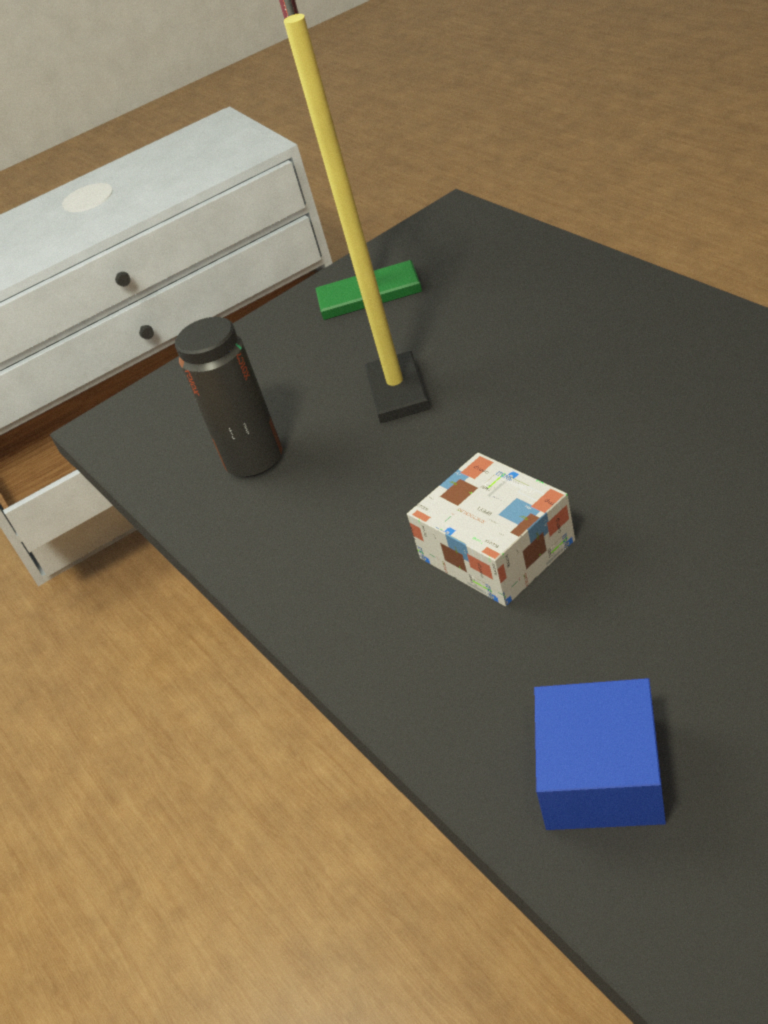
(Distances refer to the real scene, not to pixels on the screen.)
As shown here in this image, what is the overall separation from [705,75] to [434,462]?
8.886 feet

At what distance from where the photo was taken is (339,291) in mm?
1296

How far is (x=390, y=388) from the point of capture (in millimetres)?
1138

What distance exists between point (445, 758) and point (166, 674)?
4.360 ft

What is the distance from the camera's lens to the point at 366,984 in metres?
1.560

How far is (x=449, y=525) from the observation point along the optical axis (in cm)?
91.6

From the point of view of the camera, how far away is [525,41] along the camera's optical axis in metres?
3.790

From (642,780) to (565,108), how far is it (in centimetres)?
299.9

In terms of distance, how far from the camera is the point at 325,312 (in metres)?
1.278

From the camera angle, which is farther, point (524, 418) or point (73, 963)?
point (73, 963)

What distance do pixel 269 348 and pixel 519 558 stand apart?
0.492 meters

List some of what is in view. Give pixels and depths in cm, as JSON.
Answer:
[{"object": "box", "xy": [597, 755], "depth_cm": 73.8}]

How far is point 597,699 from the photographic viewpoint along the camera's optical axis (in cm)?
76.9

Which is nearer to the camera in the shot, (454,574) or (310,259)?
(454,574)

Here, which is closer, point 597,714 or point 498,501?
point 597,714

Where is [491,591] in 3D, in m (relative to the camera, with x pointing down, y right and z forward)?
(0.064, 0.087, 0.914)

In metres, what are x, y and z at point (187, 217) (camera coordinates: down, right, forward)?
(-0.542, -0.362, 2.088)

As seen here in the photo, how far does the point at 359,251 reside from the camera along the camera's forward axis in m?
1.038
